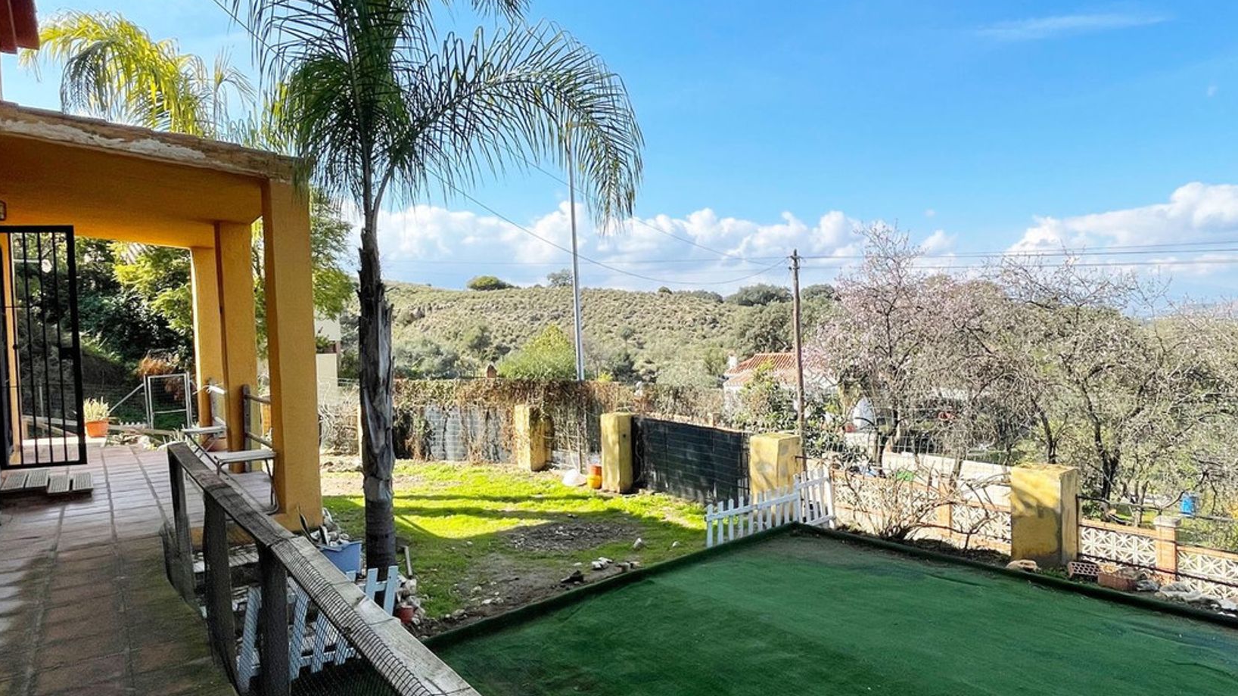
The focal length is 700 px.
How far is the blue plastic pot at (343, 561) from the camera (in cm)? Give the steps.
Edge pixels: (320, 551), (361, 551)
True span ≈ 32.6 cm
Span in the image = 361 - 320 = 41 px
Distance from the camera = focal length * true span / span in the image = 700 * 32.6 / 41 = 556.6 cm
